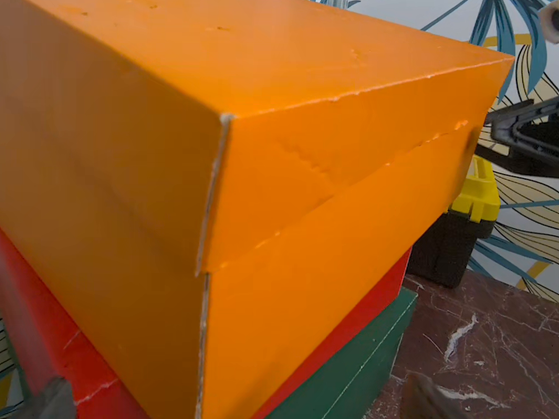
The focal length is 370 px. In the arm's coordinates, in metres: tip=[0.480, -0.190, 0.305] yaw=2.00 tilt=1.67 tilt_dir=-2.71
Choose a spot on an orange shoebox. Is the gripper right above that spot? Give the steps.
Orange shoebox: at (219, 144)
Spot straight below the gripper: (235, 389)
Offset right in the image ≈ -0.006 m
Offset up in the image ≈ 0.001 m
Image right, in the arm's axes = (cos(yaw), sin(yaw)) = (cos(2.00), sin(2.00)) = (-0.416, 0.909)
Image up, in the arm's axes = (-sin(yaw), cos(yaw)) = (-0.909, -0.416)
Move = offset right · image right + offset up · image up = -0.006 · (-0.416, 0.909) + 0.001 · (-0.909, -0.416) = (0.002, -0.006) m
Goal = tip + move = (0.480, -0.190) + (0.002, -0.006) = (0.482, -0.196) m
Distance to move = √(0.002² + (-0.006)²) = 0.006 m
Lined up (within 0.02 m)? 0.006 < 0.02, so yes
